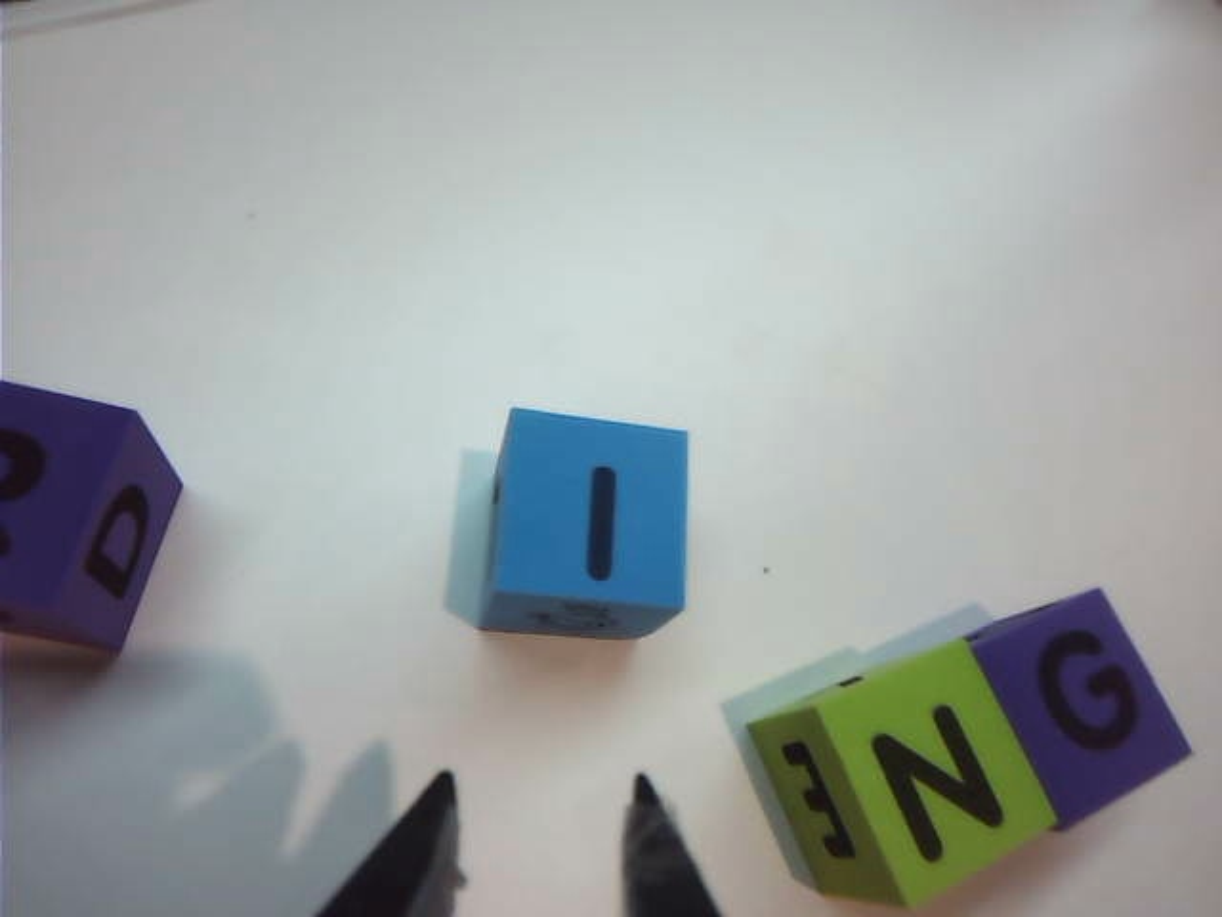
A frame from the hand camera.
Which side of the frame should the arm head for if it wants to avoid the purple block at (90, 488): left or right? -> Right
Filling the blank in 'the blue block at (587, 558) is to the ___ of the purple block at (90, 488)', which word makes it false, left or right? -> Left
